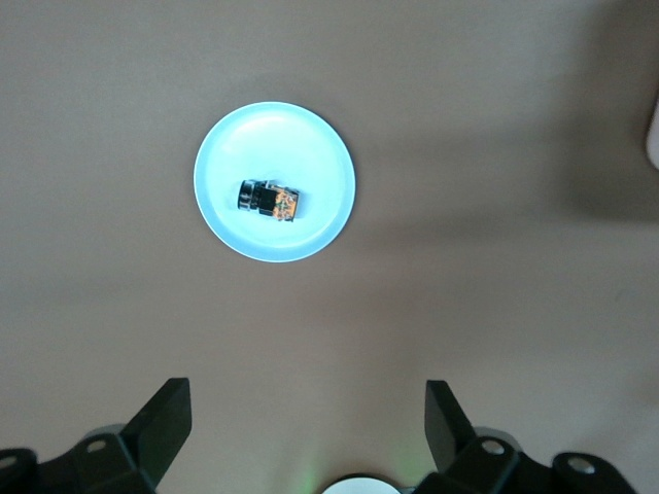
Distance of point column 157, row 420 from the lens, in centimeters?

Roughly 12.2 cm

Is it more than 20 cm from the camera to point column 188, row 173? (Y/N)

Y

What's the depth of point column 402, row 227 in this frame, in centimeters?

Roughly 49.9 cm

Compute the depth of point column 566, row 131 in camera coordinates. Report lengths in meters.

Roughly 0.460 m

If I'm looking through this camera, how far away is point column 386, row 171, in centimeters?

Roughly 47.6 cm

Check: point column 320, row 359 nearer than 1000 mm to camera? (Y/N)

Y

